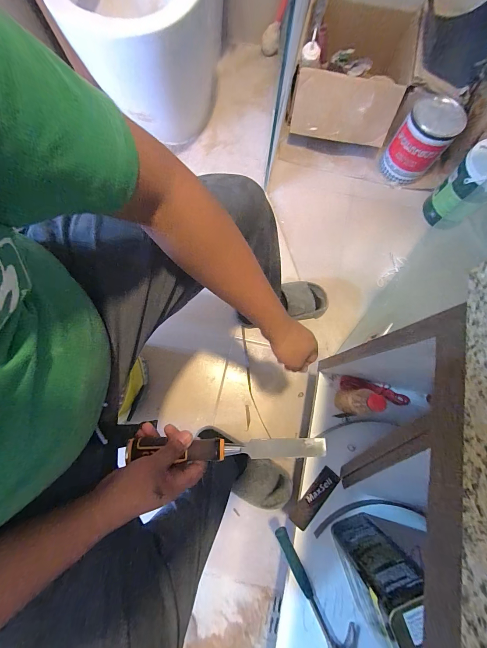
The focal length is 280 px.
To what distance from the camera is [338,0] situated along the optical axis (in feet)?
3.15

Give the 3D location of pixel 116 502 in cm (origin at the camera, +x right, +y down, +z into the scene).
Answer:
(-14.6, 20.5, 32.4)

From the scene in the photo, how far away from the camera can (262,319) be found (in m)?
0.40

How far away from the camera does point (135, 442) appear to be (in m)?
0.39

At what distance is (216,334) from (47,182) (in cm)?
68.4

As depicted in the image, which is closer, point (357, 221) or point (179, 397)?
point (179, 397)

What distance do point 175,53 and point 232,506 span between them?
1.51 metres

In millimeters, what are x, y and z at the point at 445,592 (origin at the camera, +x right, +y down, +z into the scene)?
(162, 216, 226)

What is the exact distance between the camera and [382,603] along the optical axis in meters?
0.39

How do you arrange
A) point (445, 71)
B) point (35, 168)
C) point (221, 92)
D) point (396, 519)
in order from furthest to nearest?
1. point (221, 92)
2. point (445, 71)
3. point (396, 519)
4. point (35, 168)

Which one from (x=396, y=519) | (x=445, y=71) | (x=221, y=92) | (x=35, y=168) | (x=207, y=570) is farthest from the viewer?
(x=221, y=92)

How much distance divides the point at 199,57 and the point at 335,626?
5.530 feet

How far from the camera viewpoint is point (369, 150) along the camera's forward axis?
1.02 m

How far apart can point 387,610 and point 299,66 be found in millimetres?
1310

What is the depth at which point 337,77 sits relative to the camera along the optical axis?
902mm

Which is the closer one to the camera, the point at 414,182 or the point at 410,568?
the point at 410,568

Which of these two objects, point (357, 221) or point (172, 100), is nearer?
point (357, 221)

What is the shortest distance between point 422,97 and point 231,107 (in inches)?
25.94

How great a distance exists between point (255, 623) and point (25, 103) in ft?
3.40

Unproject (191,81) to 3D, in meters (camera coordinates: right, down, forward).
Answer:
(-0.205, -0.953, 1.105)

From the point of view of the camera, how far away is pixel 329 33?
1047 millimetres

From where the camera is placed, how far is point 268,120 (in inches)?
40.65

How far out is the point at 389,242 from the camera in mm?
973
